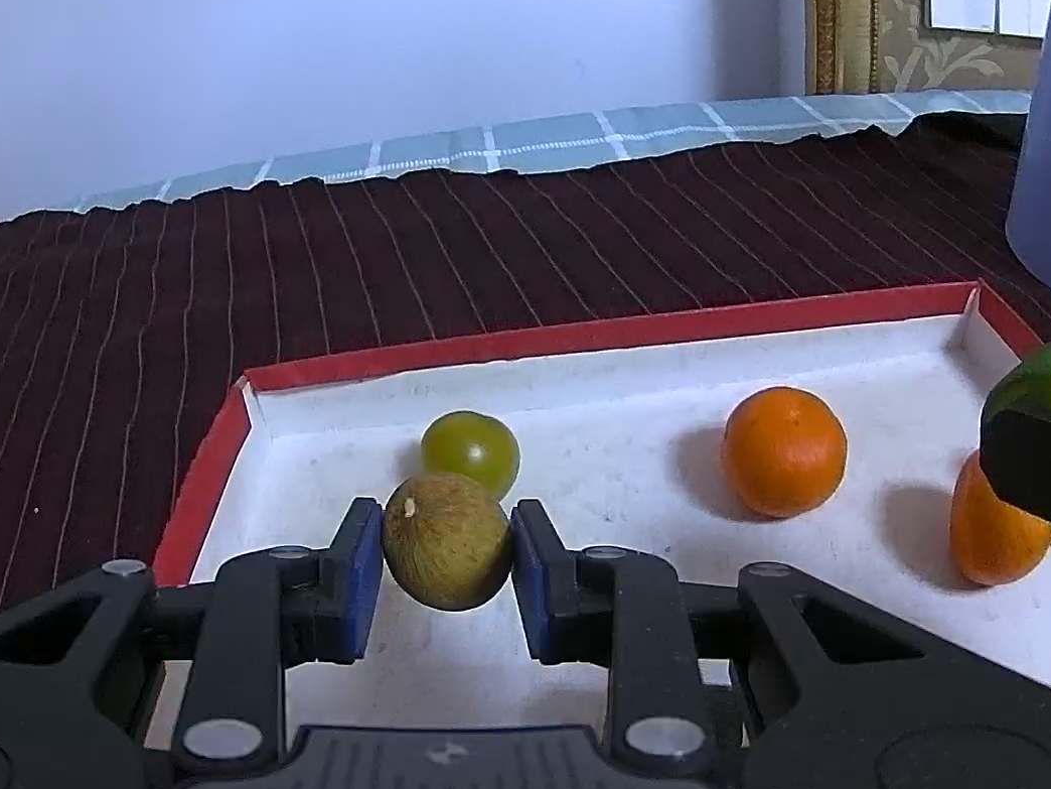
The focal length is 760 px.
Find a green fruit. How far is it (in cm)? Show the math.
Pixel: (471, 451)
Edges: (424, 431), (518, 468)
Apparent size = sqrt((518 - 424)^2 + (468 - 431)^2) = 101 px
True size: about 3.3 cm
Depth = focal length * true size / apparent size = 760 * 3.3 / 101 = 24.8 cm
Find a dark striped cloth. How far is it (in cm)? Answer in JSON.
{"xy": [102, 352], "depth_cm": 37.4}
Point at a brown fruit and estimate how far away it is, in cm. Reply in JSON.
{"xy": [447, 541], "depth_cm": 13.1}
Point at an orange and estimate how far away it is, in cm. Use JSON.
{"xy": [785, 451], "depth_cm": 21.1}
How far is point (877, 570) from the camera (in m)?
0.199
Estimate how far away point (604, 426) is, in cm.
27.5
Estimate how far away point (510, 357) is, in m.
0.278
